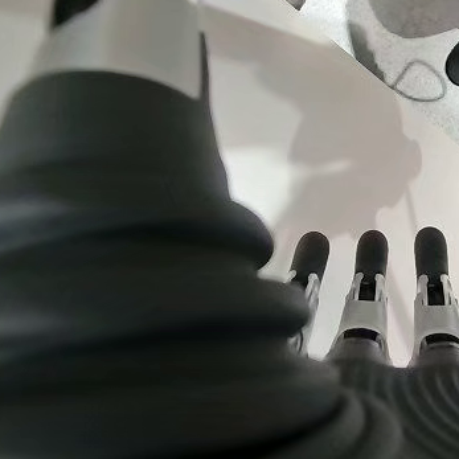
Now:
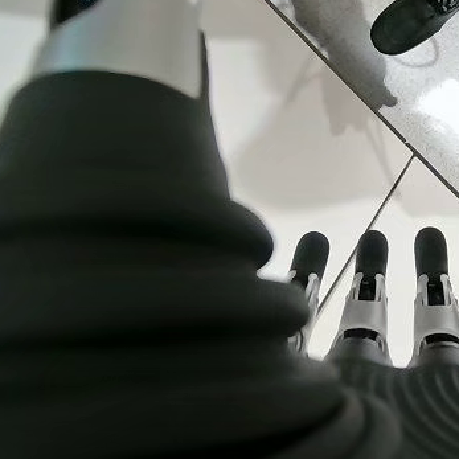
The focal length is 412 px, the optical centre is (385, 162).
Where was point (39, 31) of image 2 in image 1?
hidden
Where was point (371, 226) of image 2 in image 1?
out of view
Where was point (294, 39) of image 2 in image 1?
[376, 83]
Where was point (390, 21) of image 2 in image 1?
out of view
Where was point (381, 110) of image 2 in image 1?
out of view
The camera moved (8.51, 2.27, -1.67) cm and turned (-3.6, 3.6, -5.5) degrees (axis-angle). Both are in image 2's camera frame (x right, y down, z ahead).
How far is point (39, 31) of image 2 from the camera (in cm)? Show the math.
In image 1: hidden, so can't triangulate
Estimated depth ~ 23.7 cm
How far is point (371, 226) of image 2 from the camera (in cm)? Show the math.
In image 1: out of view, so can't triangulate
Estimated depth ~ 35.5 cm
